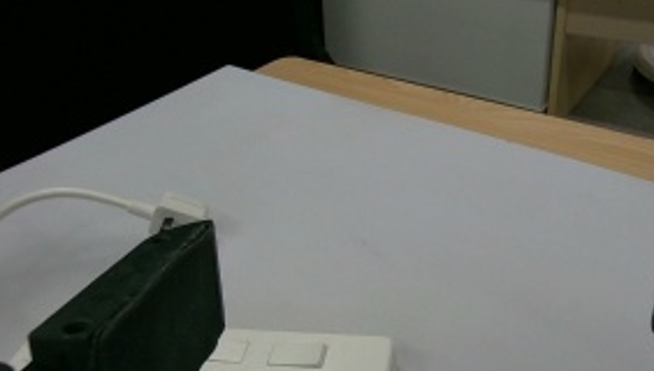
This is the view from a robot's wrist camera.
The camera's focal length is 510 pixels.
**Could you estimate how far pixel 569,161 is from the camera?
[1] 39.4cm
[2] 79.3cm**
[1]

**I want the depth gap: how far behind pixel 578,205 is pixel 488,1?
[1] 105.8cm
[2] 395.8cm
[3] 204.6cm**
[1]

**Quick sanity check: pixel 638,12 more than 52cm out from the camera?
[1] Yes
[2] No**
[1]

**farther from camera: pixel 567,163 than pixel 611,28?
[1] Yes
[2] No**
[2]

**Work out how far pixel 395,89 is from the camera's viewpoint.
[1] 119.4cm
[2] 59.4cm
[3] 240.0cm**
[2]

